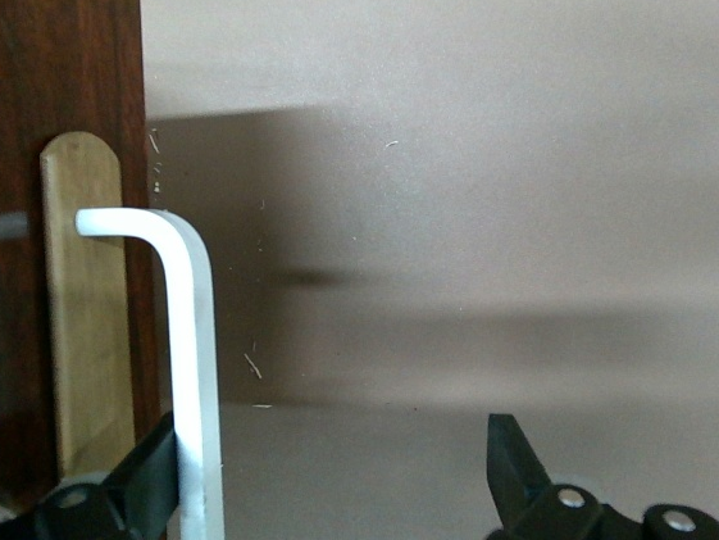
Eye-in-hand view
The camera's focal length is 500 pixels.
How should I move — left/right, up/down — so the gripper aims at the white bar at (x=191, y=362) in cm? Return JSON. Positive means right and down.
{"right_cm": -3.8, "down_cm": -3.2}

